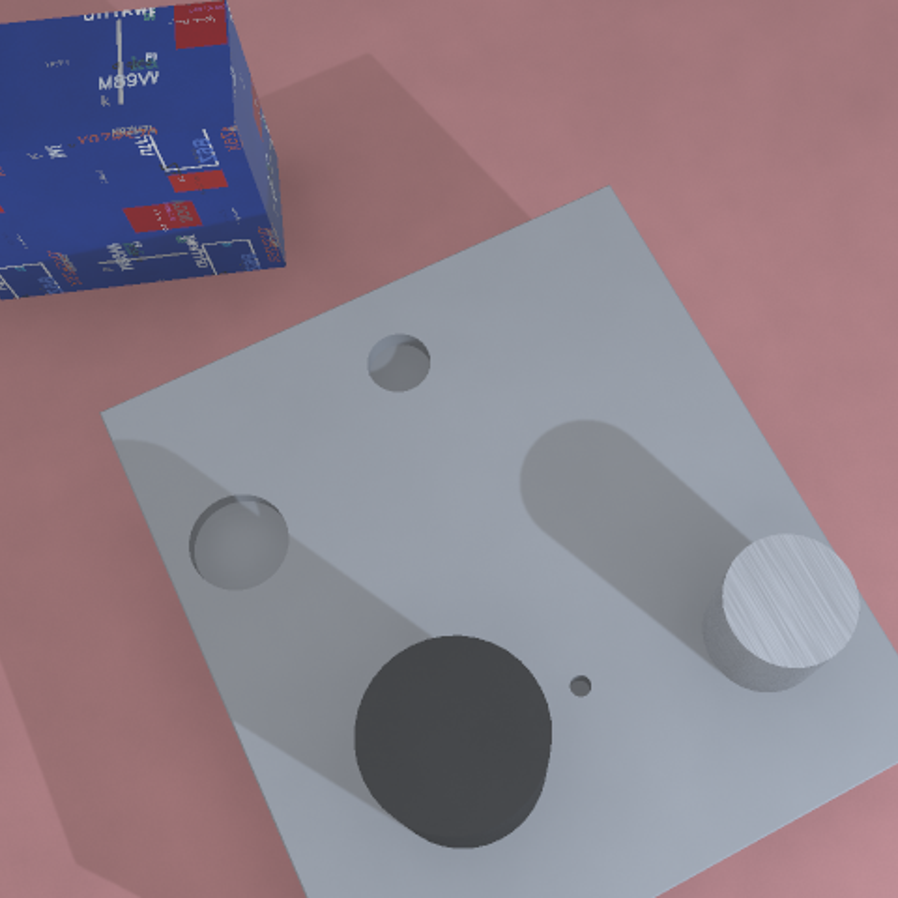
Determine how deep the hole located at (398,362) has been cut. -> 8mm.
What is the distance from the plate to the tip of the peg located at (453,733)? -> 60mm.
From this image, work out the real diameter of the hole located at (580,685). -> 6mm.
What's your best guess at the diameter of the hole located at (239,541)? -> 29mm.
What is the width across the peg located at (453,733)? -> 46mm.
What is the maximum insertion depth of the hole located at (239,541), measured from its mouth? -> 7mm.
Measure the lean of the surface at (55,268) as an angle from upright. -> 0°.
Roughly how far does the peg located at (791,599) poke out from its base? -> 39mm.
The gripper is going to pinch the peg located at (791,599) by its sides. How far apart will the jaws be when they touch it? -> 36mm.
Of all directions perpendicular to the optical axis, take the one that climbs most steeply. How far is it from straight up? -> 70°.
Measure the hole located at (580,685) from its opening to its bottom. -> 9mm.
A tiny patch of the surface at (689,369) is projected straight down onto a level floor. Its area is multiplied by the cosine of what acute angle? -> 0°.
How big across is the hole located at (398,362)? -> 20mm.
